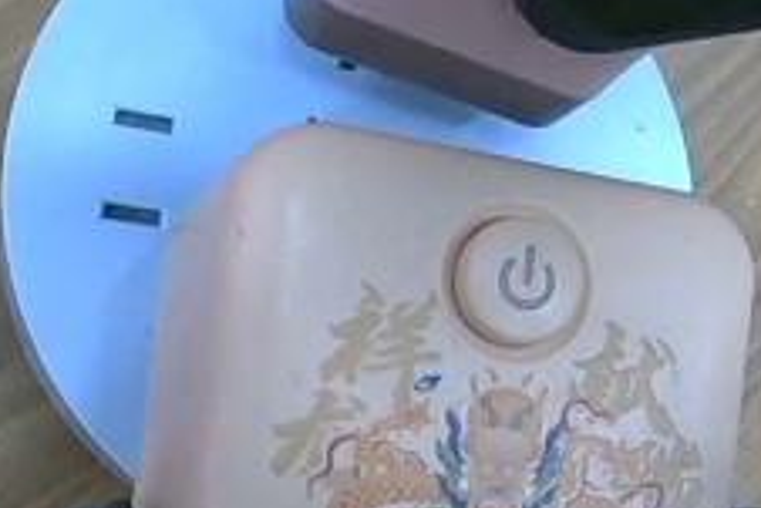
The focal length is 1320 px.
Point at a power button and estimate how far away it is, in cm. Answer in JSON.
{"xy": [523, 267], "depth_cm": 12.7}
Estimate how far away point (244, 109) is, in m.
0.179
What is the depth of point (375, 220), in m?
0.124
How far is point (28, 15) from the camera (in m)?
0.196
